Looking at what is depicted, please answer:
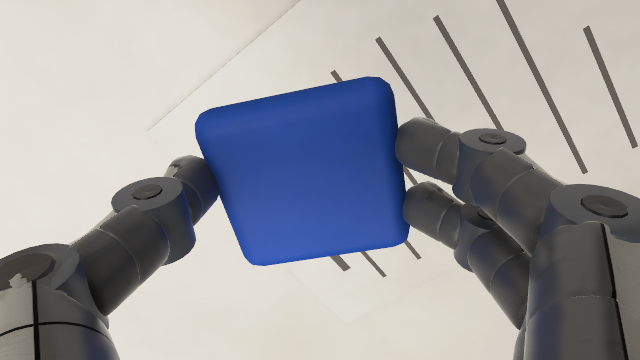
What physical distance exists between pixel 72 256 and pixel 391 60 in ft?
0.817

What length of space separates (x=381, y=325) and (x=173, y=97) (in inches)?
12.29

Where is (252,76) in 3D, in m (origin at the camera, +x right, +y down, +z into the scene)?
(-0.051, -0.078, 0.292)

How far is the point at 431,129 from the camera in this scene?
11.0 centimetres

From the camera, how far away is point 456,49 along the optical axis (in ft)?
0.911

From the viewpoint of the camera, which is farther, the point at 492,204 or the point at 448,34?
the point at 448,34

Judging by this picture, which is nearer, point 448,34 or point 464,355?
point 448,34

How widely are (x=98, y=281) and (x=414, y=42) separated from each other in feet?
0.836

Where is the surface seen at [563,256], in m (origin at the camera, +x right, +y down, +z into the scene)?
(0.039, 0.012, 0.062)

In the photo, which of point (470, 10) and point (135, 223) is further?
point (470, 10)

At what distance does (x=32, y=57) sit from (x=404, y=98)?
282 millimetres

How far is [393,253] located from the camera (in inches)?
14.64

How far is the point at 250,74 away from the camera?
0.955 feet

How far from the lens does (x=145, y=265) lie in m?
0.094

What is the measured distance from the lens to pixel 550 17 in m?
0.266

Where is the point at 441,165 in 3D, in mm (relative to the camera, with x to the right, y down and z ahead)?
(33, -4, 106)

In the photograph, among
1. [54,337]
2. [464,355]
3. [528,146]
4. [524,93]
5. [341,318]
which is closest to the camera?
[54,337]

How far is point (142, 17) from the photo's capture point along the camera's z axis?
0.904 ft

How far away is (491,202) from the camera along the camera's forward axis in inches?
3.52

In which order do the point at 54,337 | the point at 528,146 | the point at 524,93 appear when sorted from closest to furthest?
the point at 54,337 < the point at 524,93 < the point at 528,146

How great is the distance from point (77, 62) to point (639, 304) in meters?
0.346

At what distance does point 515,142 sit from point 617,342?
0.062 m

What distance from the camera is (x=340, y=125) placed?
4.41 inches
